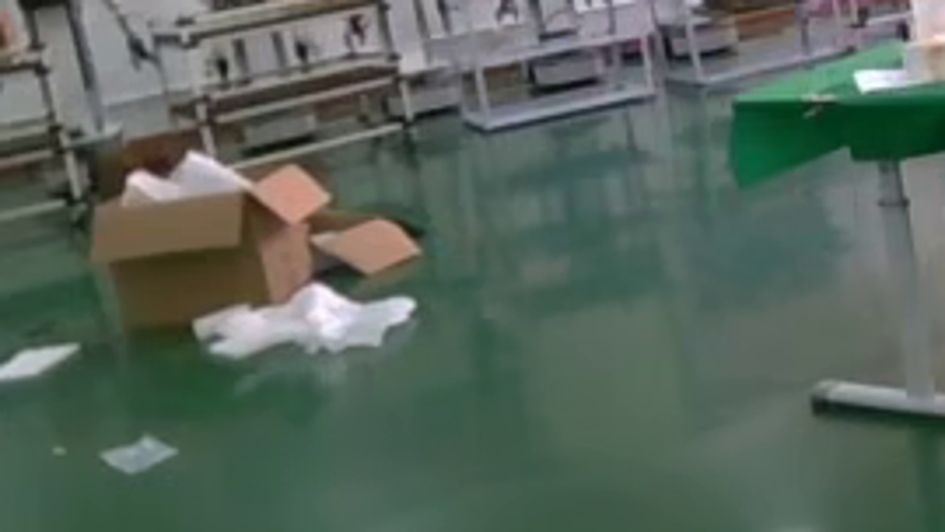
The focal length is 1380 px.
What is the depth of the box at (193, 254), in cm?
426.9
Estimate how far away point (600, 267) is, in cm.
438.5
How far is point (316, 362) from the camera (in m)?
3.919
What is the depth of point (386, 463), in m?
3.136
